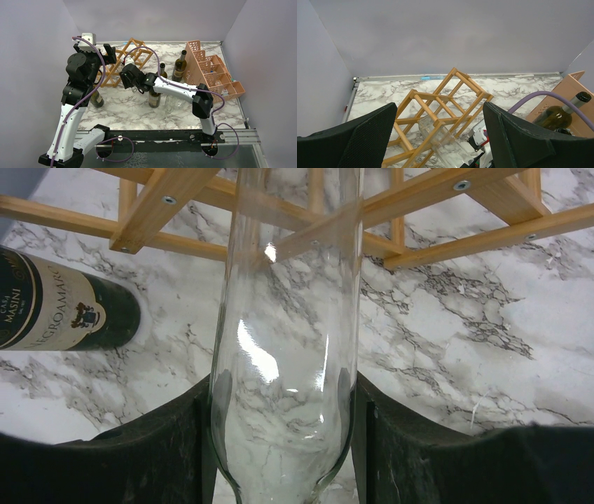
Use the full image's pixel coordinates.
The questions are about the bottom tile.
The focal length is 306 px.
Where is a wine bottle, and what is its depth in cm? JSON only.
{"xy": [286, 343], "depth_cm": 10.7}
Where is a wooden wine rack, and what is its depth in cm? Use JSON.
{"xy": [163, 195], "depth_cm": 16.4}
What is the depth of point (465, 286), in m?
0.295
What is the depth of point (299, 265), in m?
0.113
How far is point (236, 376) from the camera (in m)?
0.108
